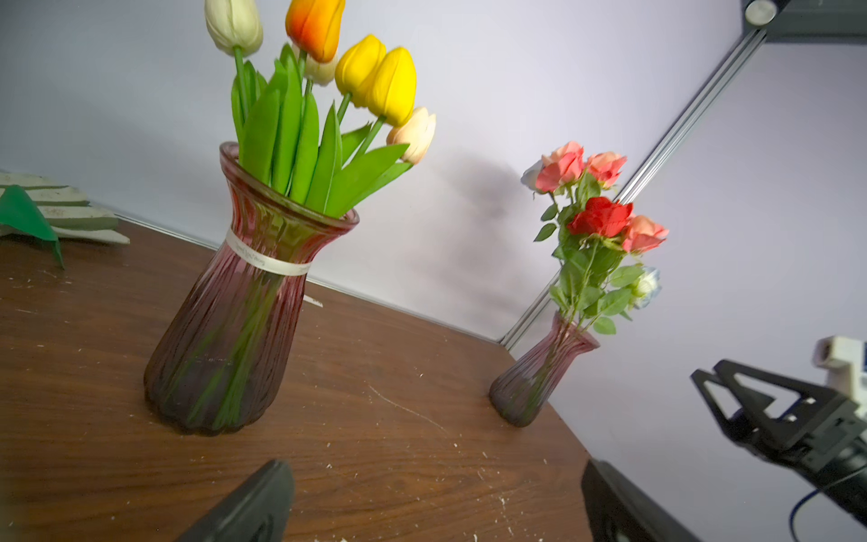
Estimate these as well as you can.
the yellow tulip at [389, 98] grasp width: 3.0 cm
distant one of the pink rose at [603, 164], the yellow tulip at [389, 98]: the pink rose
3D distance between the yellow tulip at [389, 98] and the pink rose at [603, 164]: 41.5 cm
